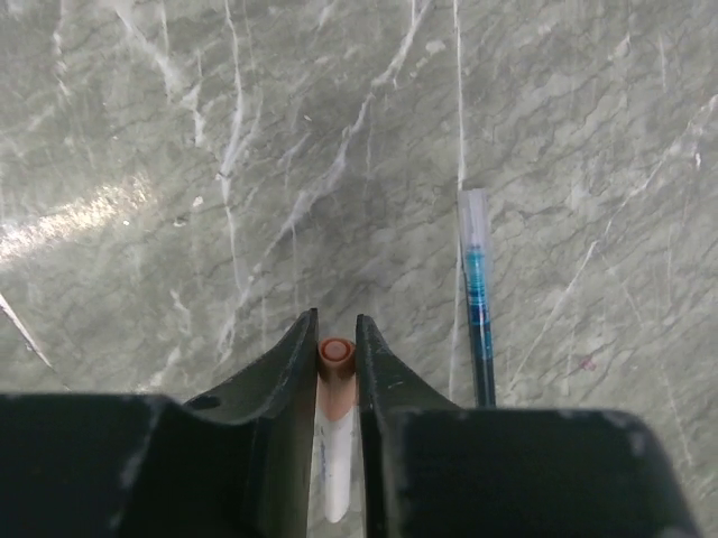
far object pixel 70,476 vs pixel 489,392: pixel 489,392
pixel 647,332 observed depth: 10 inches
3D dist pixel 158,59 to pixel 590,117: 8 inches
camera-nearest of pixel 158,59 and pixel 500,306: pixel 158,59
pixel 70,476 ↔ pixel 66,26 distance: 7 inches
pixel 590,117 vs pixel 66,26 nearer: pixel 66,26
